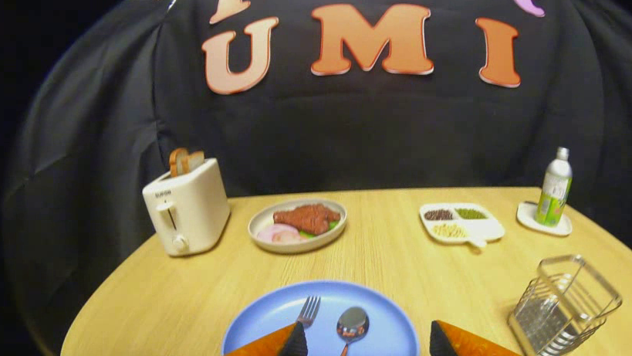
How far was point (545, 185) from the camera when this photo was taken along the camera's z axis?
1.123ft

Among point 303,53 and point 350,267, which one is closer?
point 350,267

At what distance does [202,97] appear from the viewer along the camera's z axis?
770 millimetres

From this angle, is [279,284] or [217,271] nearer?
[279,284]

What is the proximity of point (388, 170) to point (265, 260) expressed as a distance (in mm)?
482

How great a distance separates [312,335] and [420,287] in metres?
0.158

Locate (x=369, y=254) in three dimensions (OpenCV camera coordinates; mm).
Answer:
(82, 136, 372)

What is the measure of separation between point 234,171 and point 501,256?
798mm

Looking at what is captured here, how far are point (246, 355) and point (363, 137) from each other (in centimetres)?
68.4

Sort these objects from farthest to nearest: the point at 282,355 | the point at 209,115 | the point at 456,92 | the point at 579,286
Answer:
the point at 209,115 → the point at 456,92 → the point at 579,286 → the point at 282,355

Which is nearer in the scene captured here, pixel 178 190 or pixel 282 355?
pixel 282 355

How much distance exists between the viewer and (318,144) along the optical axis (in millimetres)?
744

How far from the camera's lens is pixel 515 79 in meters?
0.558

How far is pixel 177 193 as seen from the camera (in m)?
0.404

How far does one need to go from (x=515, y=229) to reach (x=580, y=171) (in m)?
0.630

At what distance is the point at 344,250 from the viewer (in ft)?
1.291

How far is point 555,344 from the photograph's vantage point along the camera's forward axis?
0.344ft

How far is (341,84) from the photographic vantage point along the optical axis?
0.676 m

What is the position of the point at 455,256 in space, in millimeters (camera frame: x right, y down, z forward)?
(213, 134, 327)

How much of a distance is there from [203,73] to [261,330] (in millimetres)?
868

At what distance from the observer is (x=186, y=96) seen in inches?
30.73

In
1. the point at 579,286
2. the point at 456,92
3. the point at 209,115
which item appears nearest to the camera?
the point at 579,286

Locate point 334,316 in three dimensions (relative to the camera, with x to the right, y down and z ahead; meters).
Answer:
(0.015, 0.175, 0.243)
